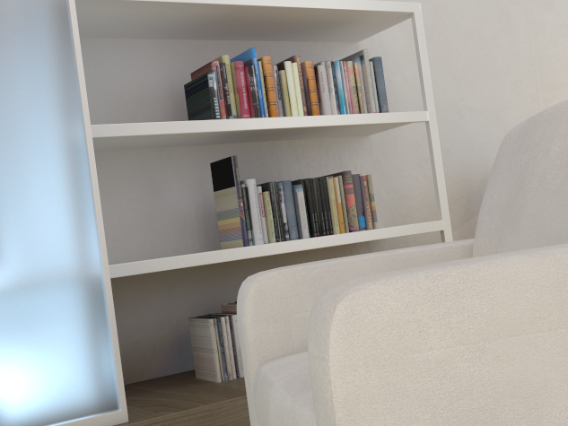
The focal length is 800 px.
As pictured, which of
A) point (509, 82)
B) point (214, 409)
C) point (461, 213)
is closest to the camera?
point (214, 409)

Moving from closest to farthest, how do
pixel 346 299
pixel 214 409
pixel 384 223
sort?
pixel 346 299 < pixel 214 409 < pixel 384 223

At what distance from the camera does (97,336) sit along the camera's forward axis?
232 cm

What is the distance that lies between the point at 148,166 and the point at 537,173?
185 centimetres

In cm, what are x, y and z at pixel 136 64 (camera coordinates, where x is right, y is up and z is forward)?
(-59, 60, 320)

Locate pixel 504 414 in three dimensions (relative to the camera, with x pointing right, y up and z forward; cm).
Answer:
(31, -28, 112)

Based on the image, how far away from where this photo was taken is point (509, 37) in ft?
14.2

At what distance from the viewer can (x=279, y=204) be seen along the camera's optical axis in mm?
3029

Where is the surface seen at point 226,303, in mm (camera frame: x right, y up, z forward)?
(-222, -351, 3070)

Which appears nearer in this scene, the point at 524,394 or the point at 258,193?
the point at 524,394

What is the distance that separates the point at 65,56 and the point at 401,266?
1.18 meters

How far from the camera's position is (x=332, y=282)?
1887 mm

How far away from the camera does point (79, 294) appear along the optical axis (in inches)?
90.8

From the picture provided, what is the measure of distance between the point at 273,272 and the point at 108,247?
1356mm

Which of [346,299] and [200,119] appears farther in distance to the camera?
[200,119]

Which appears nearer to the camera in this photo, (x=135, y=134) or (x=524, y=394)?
(x=524, y=394)

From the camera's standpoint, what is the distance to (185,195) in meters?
3.25

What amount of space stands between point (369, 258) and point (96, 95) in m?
1.61

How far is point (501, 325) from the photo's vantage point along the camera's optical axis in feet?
3.70

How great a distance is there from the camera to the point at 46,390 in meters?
2.23

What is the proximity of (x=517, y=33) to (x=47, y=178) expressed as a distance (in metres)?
2.99

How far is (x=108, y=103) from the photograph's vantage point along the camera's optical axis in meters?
3.12

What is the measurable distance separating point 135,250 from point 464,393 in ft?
7.14
